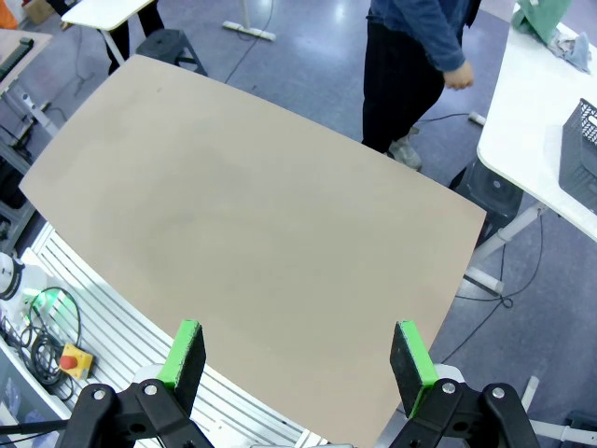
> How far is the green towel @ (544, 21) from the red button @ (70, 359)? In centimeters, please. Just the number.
192.4
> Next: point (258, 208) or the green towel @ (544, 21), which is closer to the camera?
point (258, 208)
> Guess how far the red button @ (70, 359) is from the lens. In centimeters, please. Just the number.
65.5
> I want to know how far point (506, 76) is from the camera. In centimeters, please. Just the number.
87.7
